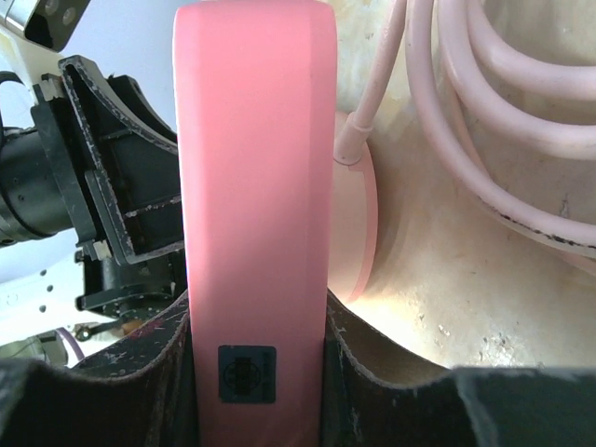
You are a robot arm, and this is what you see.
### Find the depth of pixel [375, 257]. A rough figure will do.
8 inches.

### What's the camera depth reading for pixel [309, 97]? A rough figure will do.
3 inches.

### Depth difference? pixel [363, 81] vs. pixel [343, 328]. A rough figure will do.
4 inches.

